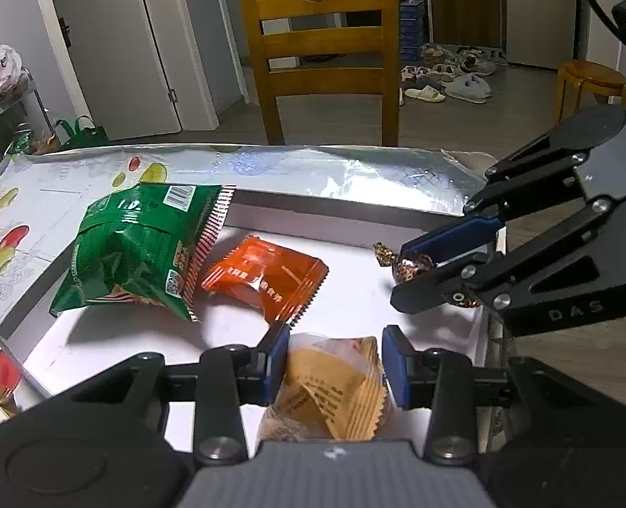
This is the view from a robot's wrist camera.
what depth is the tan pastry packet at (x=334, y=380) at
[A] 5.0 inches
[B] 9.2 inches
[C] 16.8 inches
[A]
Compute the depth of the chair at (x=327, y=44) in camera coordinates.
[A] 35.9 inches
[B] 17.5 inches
[A]
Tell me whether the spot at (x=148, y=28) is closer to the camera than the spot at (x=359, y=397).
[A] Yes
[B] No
[B]
